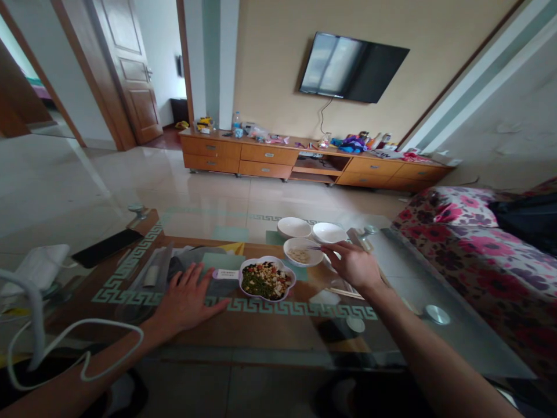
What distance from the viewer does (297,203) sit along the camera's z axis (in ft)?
6.426

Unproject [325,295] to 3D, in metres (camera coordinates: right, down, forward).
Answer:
(0.186, 0.468, 0.762)

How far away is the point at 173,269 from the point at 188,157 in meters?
1.429

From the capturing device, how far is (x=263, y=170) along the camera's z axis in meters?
1.764

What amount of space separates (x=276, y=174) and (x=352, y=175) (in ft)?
2.544

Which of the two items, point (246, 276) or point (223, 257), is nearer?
point (246, 276)

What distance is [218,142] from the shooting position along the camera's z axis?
154.2 centimetres

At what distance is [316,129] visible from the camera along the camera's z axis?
6.596ft

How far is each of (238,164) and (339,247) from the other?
5.076ft

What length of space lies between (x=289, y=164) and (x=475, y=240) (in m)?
1.383

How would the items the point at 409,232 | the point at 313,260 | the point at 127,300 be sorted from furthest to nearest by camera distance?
the point at 409,232 → the point at 313,260 → the point at 127,300

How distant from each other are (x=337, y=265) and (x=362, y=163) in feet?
5.821

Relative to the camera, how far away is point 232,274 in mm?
432

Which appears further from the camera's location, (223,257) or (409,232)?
(409,232)

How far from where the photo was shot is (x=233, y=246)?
34.92 inches

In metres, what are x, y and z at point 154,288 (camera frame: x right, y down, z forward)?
(-0.493, 0.419, 0.662)

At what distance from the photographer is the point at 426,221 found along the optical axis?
1196 mm

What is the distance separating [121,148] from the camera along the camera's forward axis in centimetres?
199.8

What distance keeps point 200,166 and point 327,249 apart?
1.675 meters

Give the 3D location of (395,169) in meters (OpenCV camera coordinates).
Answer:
(1.179, -0.535, 2.000)

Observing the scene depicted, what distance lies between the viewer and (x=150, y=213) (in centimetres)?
73.8

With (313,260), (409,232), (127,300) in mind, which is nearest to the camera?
(127,300)
